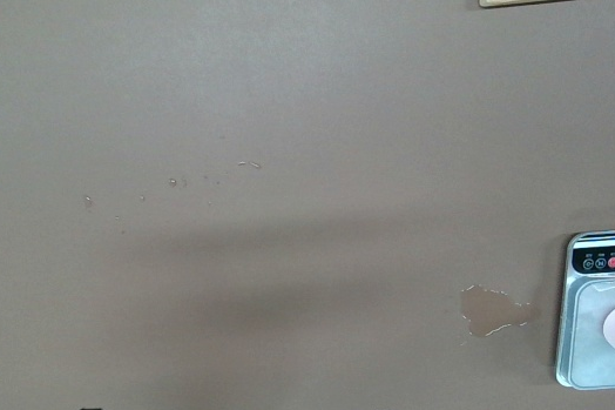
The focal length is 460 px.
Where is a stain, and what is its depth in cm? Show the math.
Location: (492, 310)
Edges: (461, 311), (539, 311)
Span in pixels = 539 - 461 = 78 px
Real span ~ 9.8 cm
Distance = focal length * real span / span in pixels = 460 * 9.8 / 78 = 57.8 cm
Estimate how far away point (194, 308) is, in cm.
56.4
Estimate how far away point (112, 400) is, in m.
0.60
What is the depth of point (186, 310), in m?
0.56
